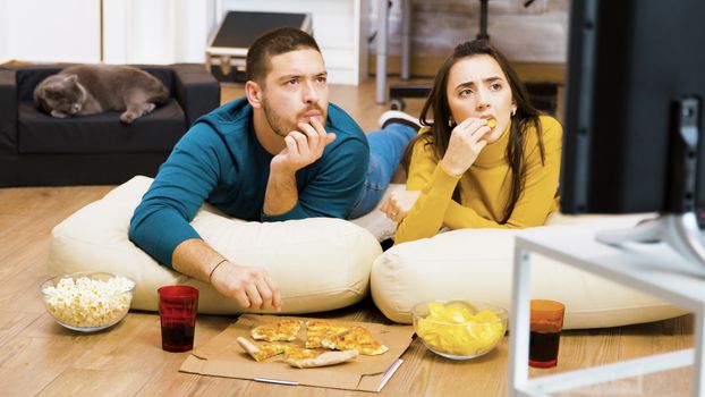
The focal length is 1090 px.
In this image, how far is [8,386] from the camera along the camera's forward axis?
2193 millimetres

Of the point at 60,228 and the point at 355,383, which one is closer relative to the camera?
the point at 355,383

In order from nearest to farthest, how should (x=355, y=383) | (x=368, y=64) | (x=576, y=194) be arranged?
(x=576, y=194) → (x=355, y=383) → (x=368, y=64)

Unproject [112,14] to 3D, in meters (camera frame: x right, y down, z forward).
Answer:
(-1.22, -0.94, 5.57)

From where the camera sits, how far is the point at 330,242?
2.58 meters

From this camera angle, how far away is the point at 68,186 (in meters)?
4.02

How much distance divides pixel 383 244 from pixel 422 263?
0.62m

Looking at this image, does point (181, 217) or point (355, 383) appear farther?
point (181, 217)

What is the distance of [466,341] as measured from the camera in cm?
229

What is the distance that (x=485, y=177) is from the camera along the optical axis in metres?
2.78

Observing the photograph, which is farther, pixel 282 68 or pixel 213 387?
pixel 282 68

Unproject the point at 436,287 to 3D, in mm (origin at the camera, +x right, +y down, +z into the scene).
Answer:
(192, 202, 2477)

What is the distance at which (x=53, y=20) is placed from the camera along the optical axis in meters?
5.62

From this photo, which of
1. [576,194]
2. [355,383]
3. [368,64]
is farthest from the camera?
[368,64]

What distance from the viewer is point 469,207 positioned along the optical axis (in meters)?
2.85

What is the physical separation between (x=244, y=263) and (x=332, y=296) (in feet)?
0.73

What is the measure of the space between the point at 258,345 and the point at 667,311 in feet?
3.12

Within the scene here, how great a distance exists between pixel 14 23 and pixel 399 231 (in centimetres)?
347

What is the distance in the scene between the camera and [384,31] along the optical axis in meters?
5.68

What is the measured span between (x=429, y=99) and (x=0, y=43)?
3.30 m

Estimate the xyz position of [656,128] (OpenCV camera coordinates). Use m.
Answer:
(0.37, -0.08, 1.31)

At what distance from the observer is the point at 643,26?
129cm

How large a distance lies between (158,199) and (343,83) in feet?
12.8
